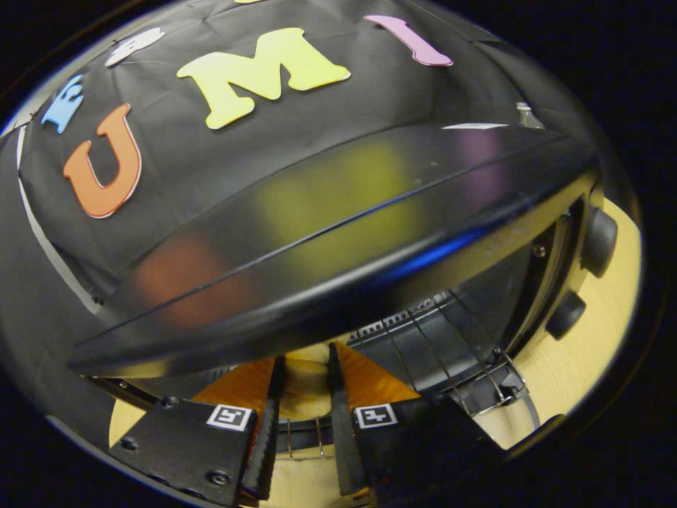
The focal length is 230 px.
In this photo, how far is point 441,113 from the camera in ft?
1.352

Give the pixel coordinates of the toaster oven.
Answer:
[343,233]

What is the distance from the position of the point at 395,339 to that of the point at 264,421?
0.147 m

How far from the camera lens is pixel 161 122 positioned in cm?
31.0

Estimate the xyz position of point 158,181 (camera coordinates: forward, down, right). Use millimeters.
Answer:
(358, -186, -374)

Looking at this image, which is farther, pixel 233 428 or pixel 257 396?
pixel 257 396

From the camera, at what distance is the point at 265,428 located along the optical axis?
5.6 centimetres

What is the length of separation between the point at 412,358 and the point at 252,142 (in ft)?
1.524

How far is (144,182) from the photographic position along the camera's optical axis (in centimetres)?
34.8

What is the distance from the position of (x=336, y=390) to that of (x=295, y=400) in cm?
3.5

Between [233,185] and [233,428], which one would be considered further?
[233,185]

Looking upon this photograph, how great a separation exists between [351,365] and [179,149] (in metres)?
0.518

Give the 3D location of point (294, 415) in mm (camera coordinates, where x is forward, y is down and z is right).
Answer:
(99, 106, -21)

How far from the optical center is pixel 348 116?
38.8 cm

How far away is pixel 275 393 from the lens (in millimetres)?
83

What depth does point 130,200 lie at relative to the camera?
0.351 metres

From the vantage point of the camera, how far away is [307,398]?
0.101 m

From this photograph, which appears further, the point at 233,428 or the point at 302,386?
the point at 302,386
